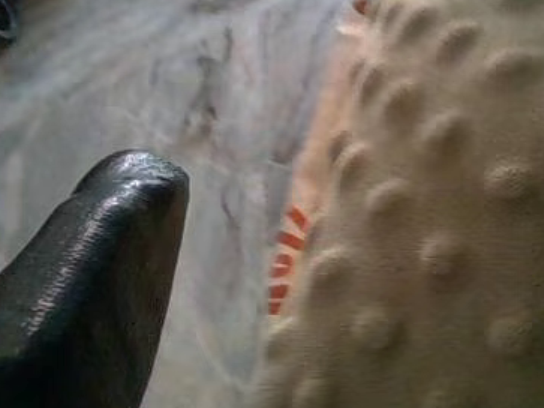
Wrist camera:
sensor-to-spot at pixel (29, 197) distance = 1018 millimeters
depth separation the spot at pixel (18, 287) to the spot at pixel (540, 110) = 37 millimeters
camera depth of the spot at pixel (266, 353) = 122 millimeters
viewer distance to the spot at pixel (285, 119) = 826 millimeters
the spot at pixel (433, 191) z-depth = 112 millimeters
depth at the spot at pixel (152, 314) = 96 millimeters
